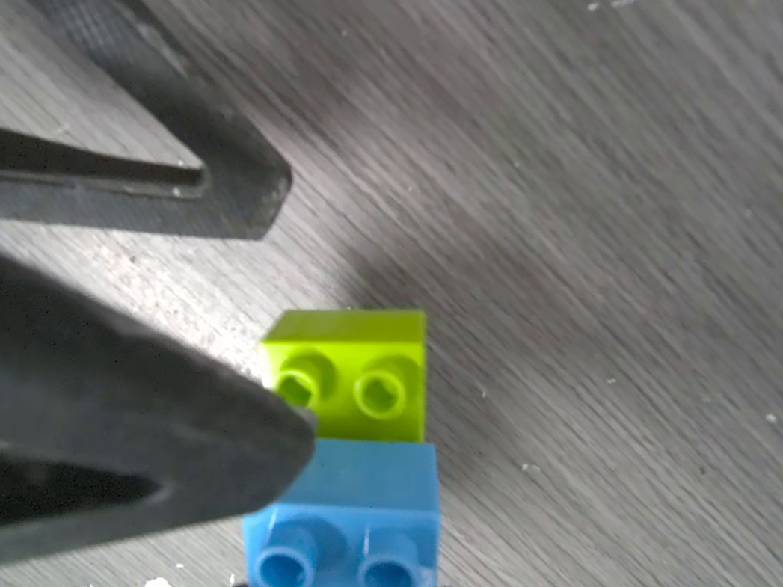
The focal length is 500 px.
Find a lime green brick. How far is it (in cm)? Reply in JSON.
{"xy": [345, 358], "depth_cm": 8.7}
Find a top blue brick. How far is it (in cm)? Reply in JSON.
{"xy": [339, 545], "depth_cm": 7.6}
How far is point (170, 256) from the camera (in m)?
0.133
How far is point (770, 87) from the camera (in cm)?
10.4
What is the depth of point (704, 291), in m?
0.118
